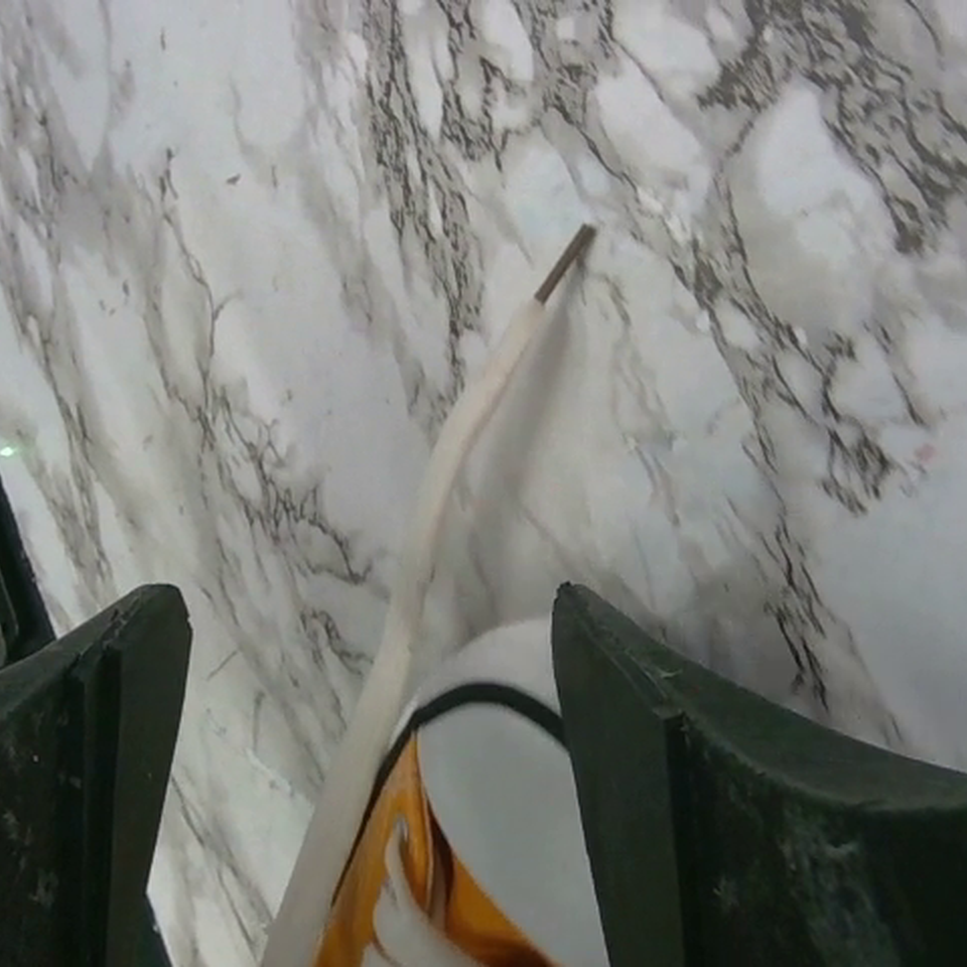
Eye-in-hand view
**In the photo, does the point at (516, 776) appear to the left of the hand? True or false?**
false

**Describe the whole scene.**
Two dark gripper fingers reach in from the lower left and right over a white surface with grey marble-like veins. A pale lace-like strip with a brownish tip lies on the surface, running up from the bottom edge. Next to it, between the fingers, is part of a white and orange object with a black curved edge.

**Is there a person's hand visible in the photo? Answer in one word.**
No

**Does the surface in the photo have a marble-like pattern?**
Yes, it does.

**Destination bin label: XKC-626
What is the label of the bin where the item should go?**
XKC-626

